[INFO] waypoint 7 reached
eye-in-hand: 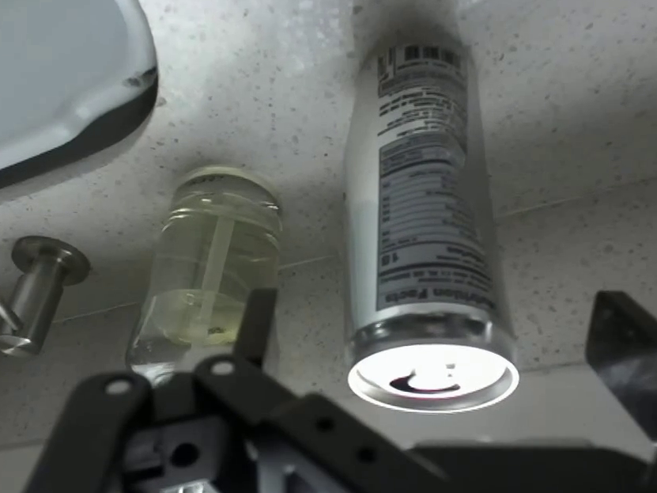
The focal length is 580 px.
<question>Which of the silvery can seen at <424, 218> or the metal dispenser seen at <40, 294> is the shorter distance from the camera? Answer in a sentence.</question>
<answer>Comparing the silvery can seen at <424, 218> with the metal dispenser seen at <40, 294>, the nearer to the camera is the silvery can.</answer>
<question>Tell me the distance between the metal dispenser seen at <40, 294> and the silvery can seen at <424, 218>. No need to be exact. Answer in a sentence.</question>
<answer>The vector from the metal dispenser seen at <40, 294> to the silvery can seen at <424, 218> has a length of 30 cm.</answer>
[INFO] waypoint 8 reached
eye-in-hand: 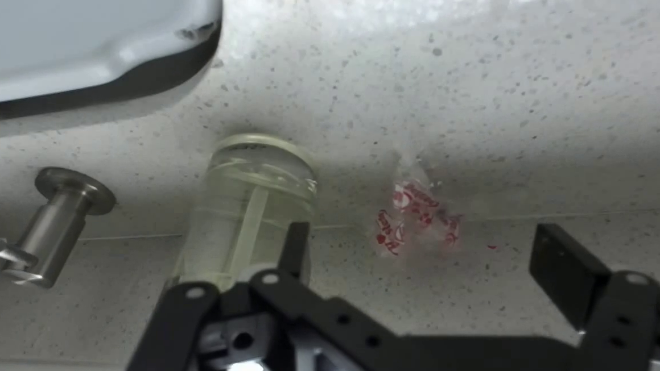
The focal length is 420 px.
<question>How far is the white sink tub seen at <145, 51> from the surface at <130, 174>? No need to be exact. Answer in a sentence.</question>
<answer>From the white sink tub seen at <145, 51> to the surface at <130, 174> it is 9 cm.</answer>
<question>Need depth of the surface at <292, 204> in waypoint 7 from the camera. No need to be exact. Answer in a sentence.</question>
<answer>Judging by eye, the surface at <292, 204> in waypoint 7 is 36 cm from the camera.</answer>
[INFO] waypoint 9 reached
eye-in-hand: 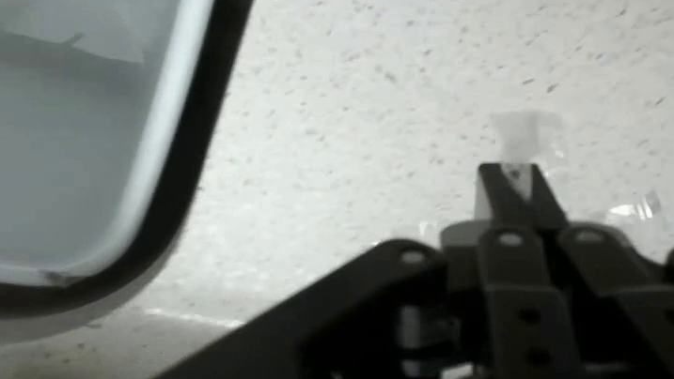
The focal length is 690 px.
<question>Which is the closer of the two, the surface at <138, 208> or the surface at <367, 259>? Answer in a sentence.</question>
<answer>When the surface at <138, 208> and the surface at <367, 259> are compared by distance to the camera, the closer is the surface at <367, 259>.</answer>
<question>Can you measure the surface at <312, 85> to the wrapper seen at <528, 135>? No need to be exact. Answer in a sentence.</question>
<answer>Measured in 3D, the distance from the surface at <312, 85> to the wrapper seen at <528, 135> is 11 cm.</answer>
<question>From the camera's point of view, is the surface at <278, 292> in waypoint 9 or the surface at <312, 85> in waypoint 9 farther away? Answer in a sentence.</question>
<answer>Checking the surface at <312, 85> in waypoint 9 against the surface at <278, 292> in waypoint 9, the farther from the camera turns out to be the surface at <278, 292> in waypoint 9.</answer>
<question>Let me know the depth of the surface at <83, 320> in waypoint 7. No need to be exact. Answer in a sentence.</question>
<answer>The z-distance from the camera to the surface at <83, 320> in waypoint 7 is 48 cm.</answer>
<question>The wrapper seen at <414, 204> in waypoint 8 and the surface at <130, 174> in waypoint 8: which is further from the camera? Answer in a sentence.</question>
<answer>From the camera's viewpoint, the farther of the wrapper seen at <414, 204> in waypoint 8 and the surface at <130, 174> in waypoint 8 is the surface at <130, 174> in waypoint 8.</answer>
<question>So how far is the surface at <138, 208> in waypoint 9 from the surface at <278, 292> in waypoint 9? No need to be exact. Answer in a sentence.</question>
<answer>The straight-line distance between the surface at <138, 208> in waypoint 9 and the surface at <278, 292> in waypoint 9 is 8 cm.</answer>
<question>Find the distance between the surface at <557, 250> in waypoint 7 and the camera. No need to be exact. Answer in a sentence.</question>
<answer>Seen from the camera, the surface at <557, 250> in waypoint 7 lies at a depth of 33 cm.</answer>
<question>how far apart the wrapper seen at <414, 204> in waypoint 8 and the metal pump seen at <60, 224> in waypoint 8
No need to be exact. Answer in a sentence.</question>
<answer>The Euclidean distance from the wrapper seen at <414, 204> in waypoint 8 to the metal pump seen at <60, 224> in waypoint 8 measures 24 cm.</answer>
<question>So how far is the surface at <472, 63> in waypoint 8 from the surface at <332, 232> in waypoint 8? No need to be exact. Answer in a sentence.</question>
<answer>In the real scene, the surface at <472, 63> in waypoint 8 and the surface at <332, 232> in waypoint 8 are separated by 17 cm, point to point.</answer>
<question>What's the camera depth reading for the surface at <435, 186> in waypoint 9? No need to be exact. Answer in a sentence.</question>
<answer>Judging by eye, the surface at <435, 186> in waypoint 9 is 34 cm from the camera.</answer>
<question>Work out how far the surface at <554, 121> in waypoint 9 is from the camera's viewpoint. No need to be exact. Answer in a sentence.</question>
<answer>The picture puts the surface at <554, 121> in waypoint 9 at a depth of 33 cm.</answer>
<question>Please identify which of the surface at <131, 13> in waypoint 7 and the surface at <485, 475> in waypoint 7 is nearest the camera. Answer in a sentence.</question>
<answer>Between the surface at <131, 13> in waypoint 7 and the surface at <485, 475> in waypoint 7, the lens is nearest to the surface at <485, 475> in waypoint 7.</answer>
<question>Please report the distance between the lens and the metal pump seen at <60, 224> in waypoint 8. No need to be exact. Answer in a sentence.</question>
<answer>Along the camera's viewing axis, the metal pump seen at <60, 224> in waypoint 8 is 29 cm out.</answer>
